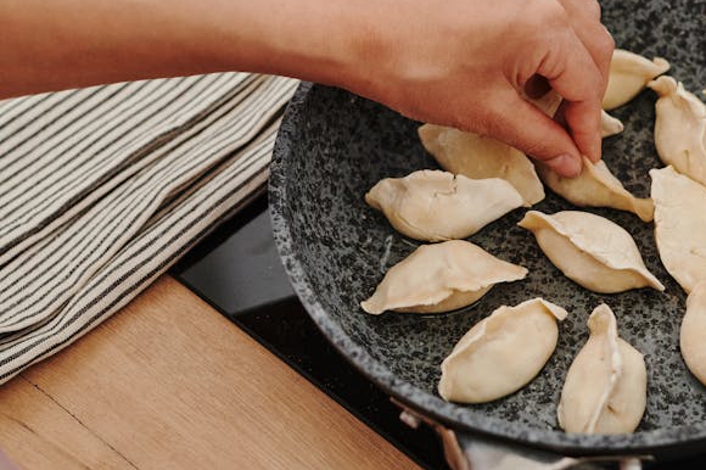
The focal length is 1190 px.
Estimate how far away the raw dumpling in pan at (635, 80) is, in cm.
81.0
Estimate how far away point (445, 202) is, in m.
0.754
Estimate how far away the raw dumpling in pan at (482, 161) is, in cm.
78.1
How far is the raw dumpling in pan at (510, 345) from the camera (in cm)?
68.0
